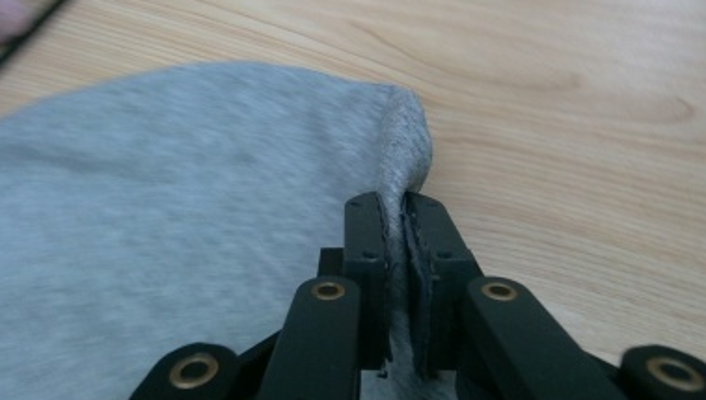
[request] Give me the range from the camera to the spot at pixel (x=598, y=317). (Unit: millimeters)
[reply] 121
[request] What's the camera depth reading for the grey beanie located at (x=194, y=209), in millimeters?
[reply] 125
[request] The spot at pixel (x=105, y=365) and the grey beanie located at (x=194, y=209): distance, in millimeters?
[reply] 48
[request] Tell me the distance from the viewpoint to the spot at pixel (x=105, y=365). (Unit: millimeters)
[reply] 98
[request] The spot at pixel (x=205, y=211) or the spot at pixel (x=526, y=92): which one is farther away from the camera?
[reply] spot at pixel (x=526, y=92)
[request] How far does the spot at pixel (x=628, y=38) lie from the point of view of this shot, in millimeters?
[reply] 169
